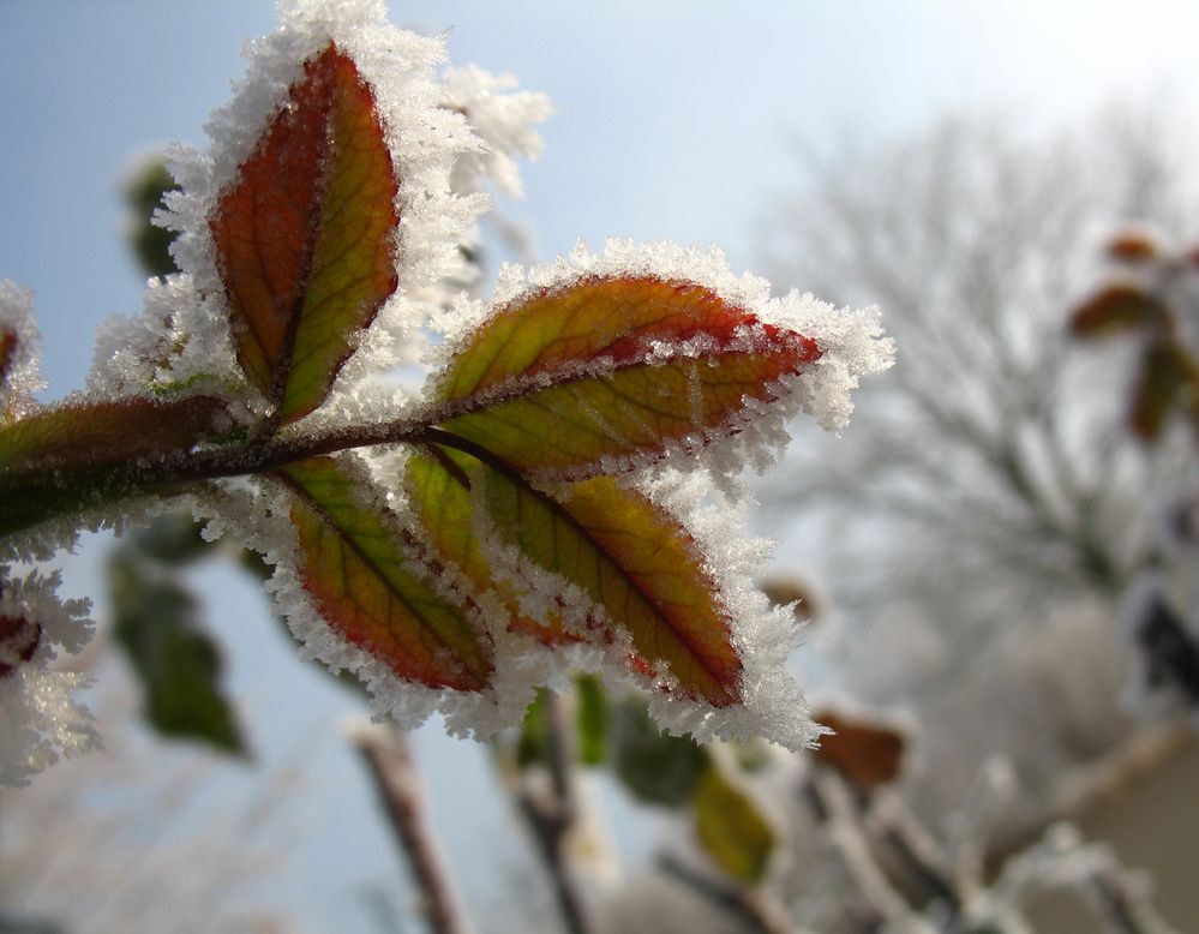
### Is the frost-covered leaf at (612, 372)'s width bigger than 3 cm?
nope

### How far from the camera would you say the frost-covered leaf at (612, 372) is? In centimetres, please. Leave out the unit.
11.0

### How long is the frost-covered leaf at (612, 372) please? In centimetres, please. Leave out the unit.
3.2

